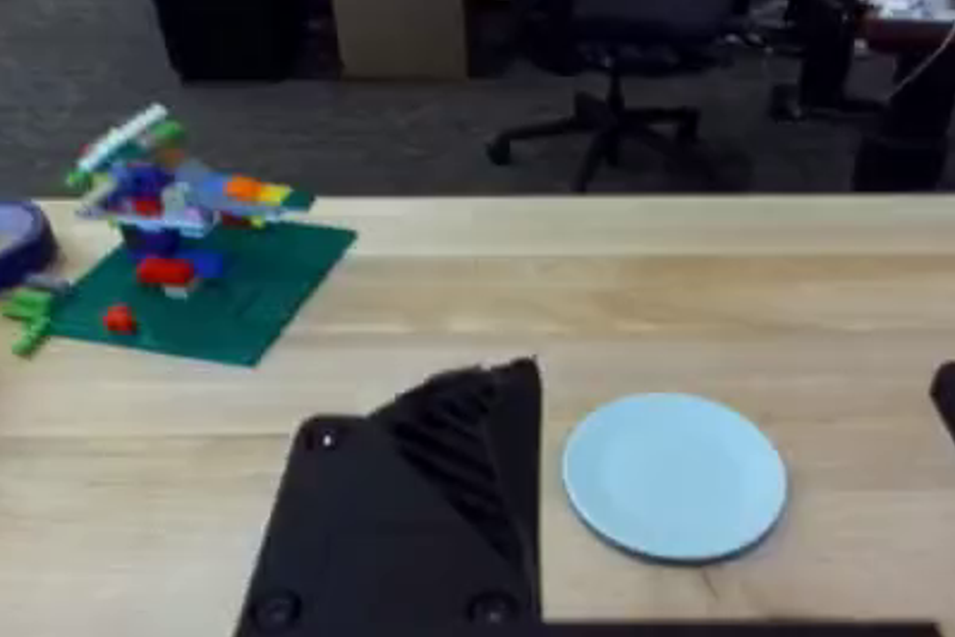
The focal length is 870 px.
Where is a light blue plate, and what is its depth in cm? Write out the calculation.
Pixel: (673, 463)
Opposite edges: (563, 477), (786, 477)
Span in pixels = 786 - 563 = 223 px
Real span ≈ 11.5 cm
Distance = focal length * real span / span in pixels = 870 * 11.5 / 223 = 44.9 cm
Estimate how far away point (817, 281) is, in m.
0.607
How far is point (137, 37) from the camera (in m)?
3.647
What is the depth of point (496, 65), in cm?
336.6
